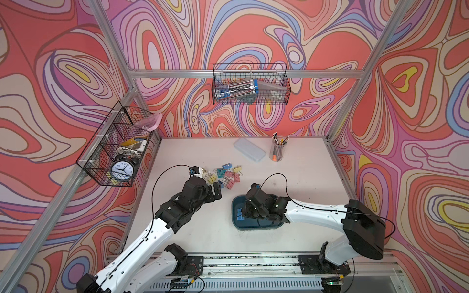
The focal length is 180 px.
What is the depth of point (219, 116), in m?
1.133
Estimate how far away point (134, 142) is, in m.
0.754
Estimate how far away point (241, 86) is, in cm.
81.8
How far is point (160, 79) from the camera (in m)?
0.951
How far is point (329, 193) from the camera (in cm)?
97.2
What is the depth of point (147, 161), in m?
1.132
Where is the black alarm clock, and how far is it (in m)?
(122, 169), 0.687 m
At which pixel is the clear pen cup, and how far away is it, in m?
(279, 143), 0.974 m
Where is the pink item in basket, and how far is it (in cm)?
(150, 123), 78.5 cm
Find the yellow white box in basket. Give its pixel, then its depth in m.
(139, 143), 0.755 m
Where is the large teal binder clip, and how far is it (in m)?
(220, 172), 1.015 m
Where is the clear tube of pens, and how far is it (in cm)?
(251, 87), 79.4 cm
